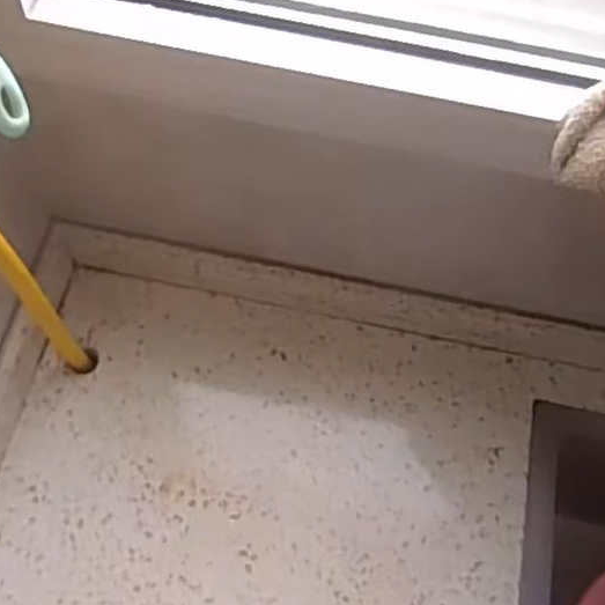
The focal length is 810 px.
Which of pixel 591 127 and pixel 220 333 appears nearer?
pixel 591 127

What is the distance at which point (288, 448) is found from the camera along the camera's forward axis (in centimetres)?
69.7

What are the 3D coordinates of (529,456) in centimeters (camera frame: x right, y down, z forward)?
(20.0, 13.5, 70.8)

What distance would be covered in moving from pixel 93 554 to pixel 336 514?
19.9 centimetres

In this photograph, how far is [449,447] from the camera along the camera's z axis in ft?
2.33

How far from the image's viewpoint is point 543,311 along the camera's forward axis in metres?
0.68

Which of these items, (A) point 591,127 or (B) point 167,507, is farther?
(B) point 167,507

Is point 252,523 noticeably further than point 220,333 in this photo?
No

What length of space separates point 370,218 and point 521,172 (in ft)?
0.44

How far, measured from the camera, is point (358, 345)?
745mm

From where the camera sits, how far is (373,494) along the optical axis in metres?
0.68

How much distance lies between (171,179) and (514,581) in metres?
0.44

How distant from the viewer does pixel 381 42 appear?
21.07 inches

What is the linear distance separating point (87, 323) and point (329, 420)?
0.24 metres

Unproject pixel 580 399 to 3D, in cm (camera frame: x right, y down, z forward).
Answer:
(25.6, 9.0, 74.3)

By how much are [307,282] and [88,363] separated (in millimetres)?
209

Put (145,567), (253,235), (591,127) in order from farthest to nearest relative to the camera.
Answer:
(253,235), (145,567), (591,127)

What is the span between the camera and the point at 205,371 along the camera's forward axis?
2.378 feet

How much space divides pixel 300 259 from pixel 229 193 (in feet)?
0.28

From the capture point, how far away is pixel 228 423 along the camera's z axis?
70.3 cm

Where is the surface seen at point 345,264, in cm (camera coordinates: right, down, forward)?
(3.8, -3.4, 71.2)

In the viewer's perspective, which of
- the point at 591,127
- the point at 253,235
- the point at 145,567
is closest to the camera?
the point at 591,127

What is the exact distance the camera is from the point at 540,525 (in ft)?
2.23
